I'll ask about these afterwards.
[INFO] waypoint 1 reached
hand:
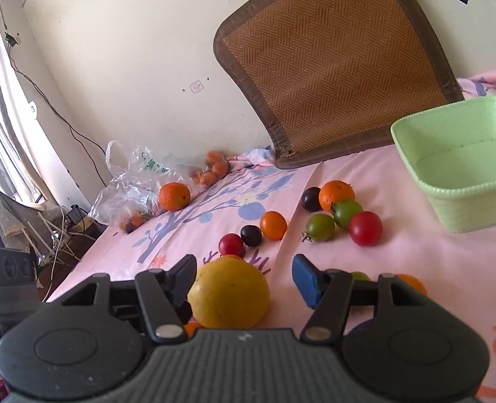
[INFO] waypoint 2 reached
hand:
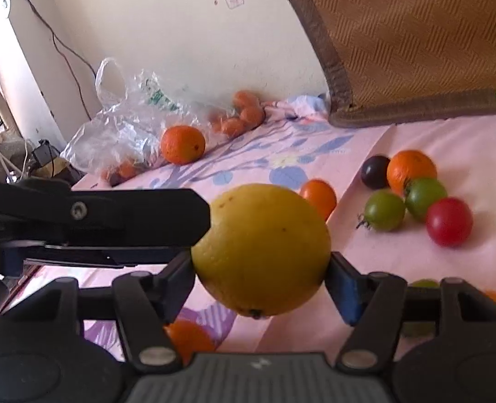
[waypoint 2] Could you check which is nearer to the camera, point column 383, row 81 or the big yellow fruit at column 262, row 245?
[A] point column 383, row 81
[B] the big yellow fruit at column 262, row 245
B
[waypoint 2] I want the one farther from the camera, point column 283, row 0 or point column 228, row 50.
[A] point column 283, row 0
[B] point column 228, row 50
B
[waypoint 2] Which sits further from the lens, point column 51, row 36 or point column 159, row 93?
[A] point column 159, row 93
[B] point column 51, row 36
B
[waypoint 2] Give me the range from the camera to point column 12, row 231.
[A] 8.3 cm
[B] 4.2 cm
A
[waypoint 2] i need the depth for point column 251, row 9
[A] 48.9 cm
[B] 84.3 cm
A
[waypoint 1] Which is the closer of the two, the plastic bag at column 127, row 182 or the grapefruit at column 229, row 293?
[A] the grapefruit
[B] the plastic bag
A
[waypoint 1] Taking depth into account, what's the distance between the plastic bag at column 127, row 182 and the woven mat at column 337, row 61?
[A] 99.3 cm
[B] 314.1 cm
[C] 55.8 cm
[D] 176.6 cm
C
